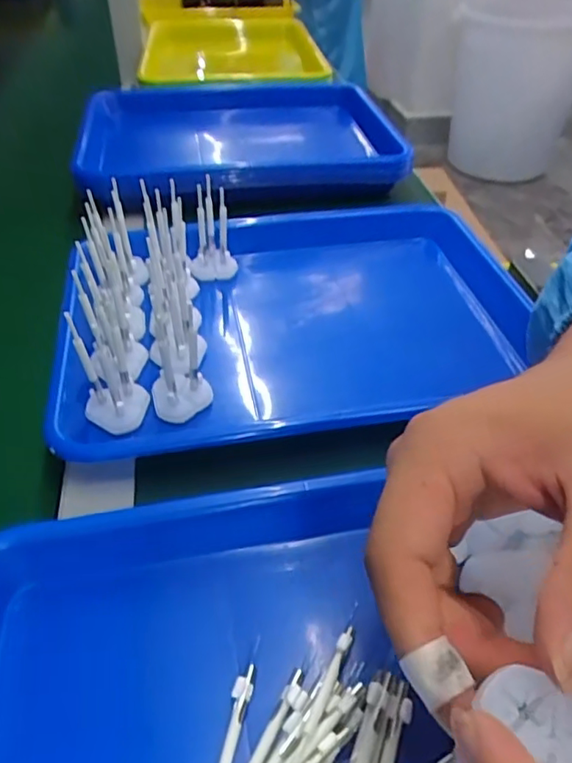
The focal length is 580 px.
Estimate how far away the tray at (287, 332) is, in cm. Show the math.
Opposite edges: (53, 362), (527, 297)
Real size ≈ 34.4 cm
Apparent size = √((527 - 53)² + (362 - 297)²) = 478 px
Depth = focal length × real size / apparent size = 580 × 34.4 / 478 = 41.7 cm
